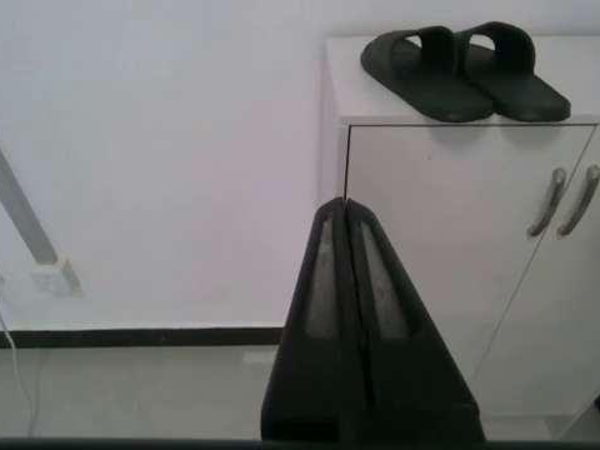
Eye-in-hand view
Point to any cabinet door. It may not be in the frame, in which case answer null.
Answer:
(450, 238)
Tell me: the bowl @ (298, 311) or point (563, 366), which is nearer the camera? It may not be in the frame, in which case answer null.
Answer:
null
